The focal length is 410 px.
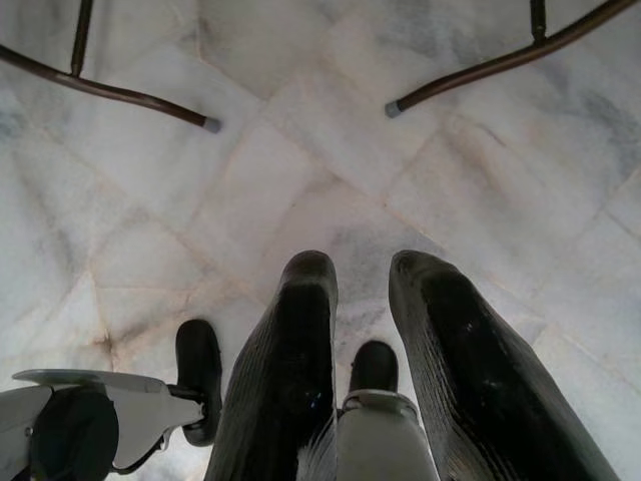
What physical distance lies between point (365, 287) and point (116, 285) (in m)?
0.441

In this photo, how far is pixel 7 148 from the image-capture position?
2.627 feet

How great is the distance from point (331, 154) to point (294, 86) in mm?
151

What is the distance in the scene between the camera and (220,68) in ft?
2.536

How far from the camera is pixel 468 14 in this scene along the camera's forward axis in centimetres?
72.0

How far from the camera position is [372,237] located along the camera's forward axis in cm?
67.8

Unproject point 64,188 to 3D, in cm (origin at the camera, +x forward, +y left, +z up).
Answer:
(76.6, 49.2, 9.4)

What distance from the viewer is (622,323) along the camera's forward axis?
2.029ft

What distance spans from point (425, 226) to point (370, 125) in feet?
0.664

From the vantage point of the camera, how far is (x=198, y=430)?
58.1 cm

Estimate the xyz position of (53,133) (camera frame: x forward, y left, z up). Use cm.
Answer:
(79.3, 53.2, 20.6)

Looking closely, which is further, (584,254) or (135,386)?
(584,254)

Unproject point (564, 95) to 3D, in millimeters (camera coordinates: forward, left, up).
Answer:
(678, -408, 240)

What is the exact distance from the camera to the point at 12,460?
28.1 cm

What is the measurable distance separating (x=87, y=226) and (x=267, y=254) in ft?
1.147

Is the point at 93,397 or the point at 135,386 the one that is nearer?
the point at 93,397

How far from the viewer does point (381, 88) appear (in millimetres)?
718

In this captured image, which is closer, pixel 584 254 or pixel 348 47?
pixel 584 254

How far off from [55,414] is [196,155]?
51.9cm

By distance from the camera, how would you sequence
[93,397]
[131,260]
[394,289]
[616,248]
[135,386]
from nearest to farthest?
[394,289] < [93,397] < [135,386] < [616,248] < [131,260]

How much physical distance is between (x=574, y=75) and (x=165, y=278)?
0.783m

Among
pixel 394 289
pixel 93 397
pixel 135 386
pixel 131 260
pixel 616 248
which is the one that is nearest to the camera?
pixel 394 289

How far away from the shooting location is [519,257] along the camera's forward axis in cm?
64.8
